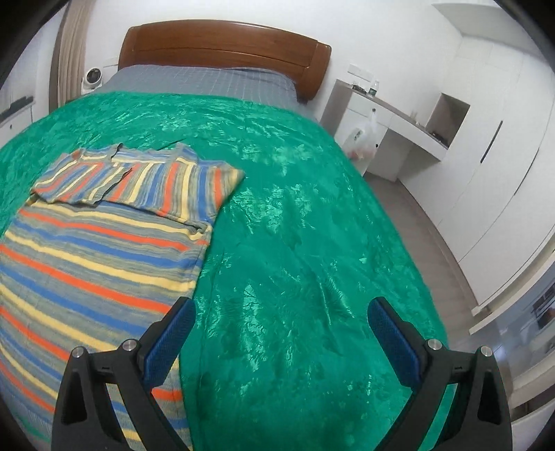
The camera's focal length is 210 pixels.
**Estimate how far from the lens the white desk @ 392,117 is. Give it in cm. Answer in a sentence.**
I'd estimate 128.8 cm.

**Which has the larger depth value, the green bedspread @ 312,243 or pixel 179,337? Answer in a sentence.**
The green bedspread @ 312,243 is more distant.

**Report the depth value at pixel 354,201. Give it in cm. Answer in a sentence.**
It's roughly 40.2 cm from the lens.

**I'd like to know the distance between pixel 179,337 and the white desk @ 392,117. Give it in cm. Answer in a sentence.**
The distance is about 179.6 cm.

**Which lies at a shorter distance from the camera: pixel 313,118 or pixel 389,109? Answer in a sentence.**
Pixel 313,118 sits closer.

